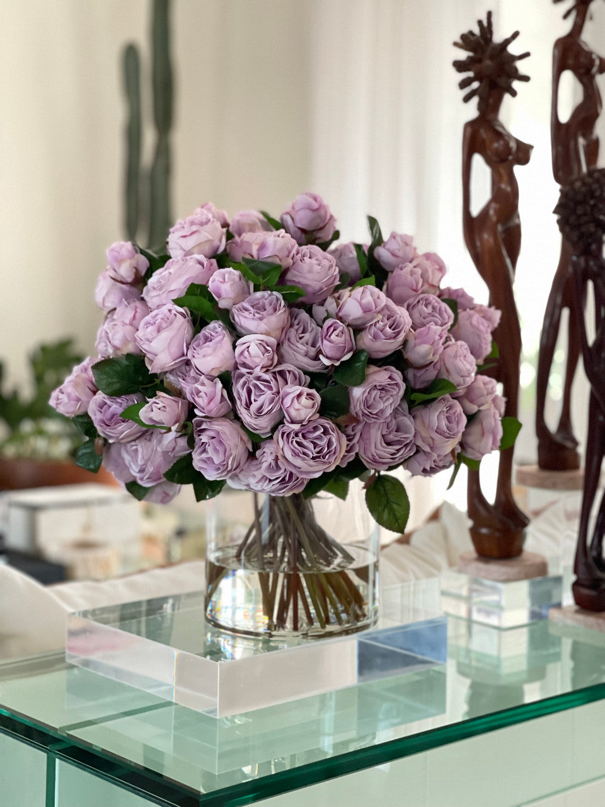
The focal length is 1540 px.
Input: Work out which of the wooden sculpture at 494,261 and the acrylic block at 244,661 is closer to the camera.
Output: The acrylic block.
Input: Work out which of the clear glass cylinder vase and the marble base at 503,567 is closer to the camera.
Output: The clear glass cylinder vase.
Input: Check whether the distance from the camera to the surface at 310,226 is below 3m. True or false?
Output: True.
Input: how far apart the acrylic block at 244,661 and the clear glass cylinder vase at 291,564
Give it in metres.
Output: 0.11m.
